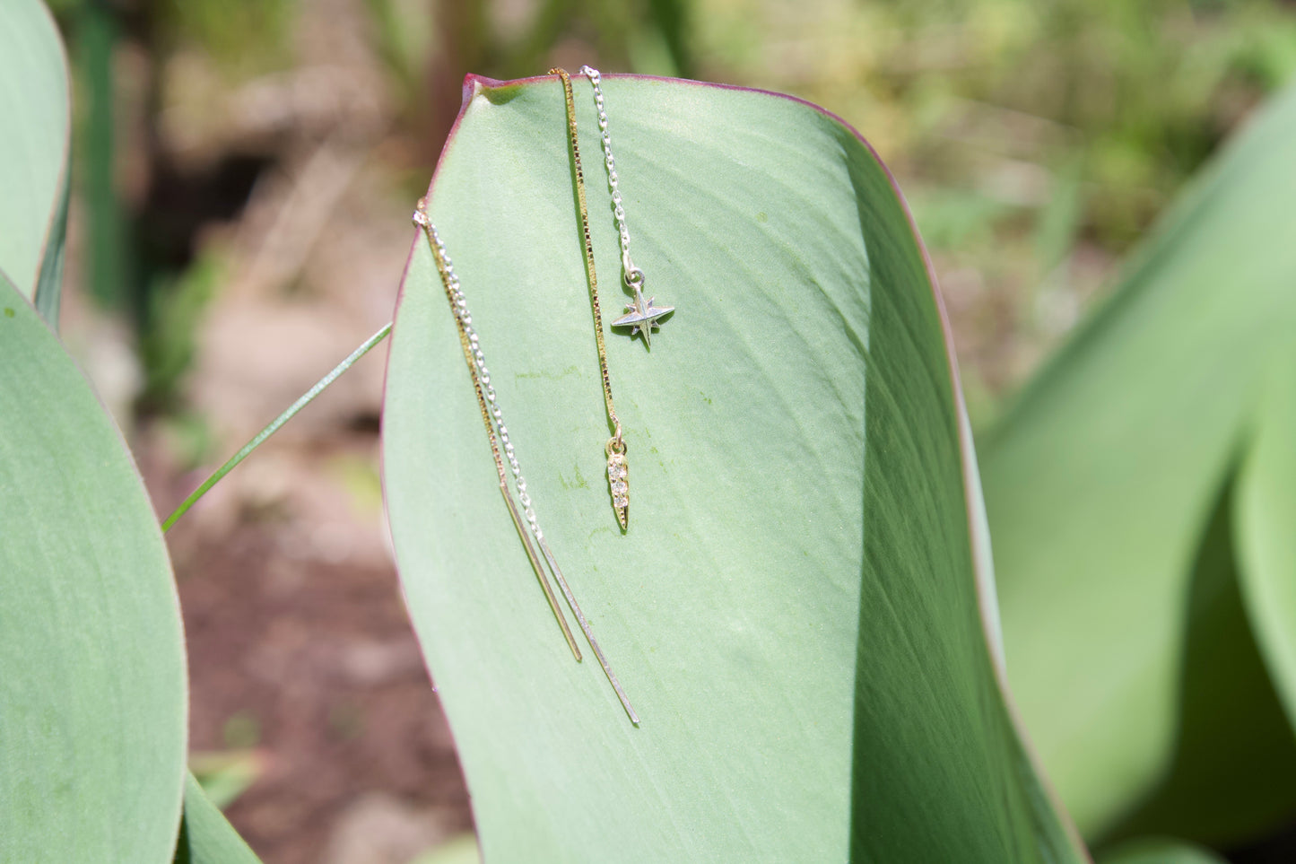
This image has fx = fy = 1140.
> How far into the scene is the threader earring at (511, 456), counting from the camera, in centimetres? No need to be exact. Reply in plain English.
The depth of the threader earring at (511, 456) is 13 centimetres.
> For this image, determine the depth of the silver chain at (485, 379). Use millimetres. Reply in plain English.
The camera sees the silver chain at (485, 379) at a depth of 131 millimetres.
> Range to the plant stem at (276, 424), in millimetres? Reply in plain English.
The estimated depth of the plant stem at (276, 424) from the camera is 137 millimetres.
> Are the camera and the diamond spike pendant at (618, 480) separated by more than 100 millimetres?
yes
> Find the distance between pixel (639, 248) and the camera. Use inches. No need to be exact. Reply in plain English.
Measured from the camera, pixel (639, 248) is 5 inches away.
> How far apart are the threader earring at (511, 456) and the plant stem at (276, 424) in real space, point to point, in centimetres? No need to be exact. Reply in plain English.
The distance of the threader earring at (511, 456) from the plant stem at (276, 424) is about 3 centimetres.
